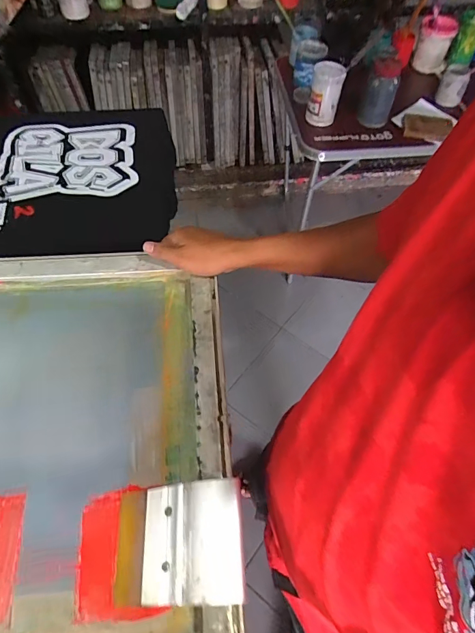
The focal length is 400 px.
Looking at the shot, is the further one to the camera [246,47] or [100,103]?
[100,103]

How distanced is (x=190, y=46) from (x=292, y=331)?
115.7 centimetres

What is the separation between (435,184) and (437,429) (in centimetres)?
17.0

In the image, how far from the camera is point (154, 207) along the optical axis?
81.5 centimetres

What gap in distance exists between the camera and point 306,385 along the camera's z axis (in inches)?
62.72

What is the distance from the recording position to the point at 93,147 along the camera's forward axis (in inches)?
32.80

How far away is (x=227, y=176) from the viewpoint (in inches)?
77.24

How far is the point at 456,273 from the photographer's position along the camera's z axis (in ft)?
0.803

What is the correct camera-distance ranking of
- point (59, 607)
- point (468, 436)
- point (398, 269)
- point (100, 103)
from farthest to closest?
point (100, 103) > point (59, 607) > point (398, 269) > point (468, 436)

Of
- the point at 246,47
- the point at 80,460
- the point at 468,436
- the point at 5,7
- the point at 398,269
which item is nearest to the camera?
the point at 468,436

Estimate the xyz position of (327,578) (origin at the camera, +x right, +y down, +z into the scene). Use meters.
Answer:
(0.074, 0.215, 0.331)

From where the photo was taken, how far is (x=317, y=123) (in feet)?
4.064

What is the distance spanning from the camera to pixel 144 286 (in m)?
0.562

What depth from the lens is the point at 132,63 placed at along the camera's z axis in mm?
1569

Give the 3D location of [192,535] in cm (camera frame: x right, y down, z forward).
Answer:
(-4.1, 20.0, 36.8)

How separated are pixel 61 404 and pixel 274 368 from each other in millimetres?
1170

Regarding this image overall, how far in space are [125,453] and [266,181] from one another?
174.7 cm

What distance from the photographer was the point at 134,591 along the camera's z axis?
0.366m

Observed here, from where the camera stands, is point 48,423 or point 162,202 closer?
point 48,423

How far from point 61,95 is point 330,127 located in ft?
3.657

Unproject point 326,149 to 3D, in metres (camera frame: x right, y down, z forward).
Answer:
(0.270, -0.506, 1.221)

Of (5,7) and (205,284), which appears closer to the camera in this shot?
(205,284)

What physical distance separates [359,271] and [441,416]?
309mm
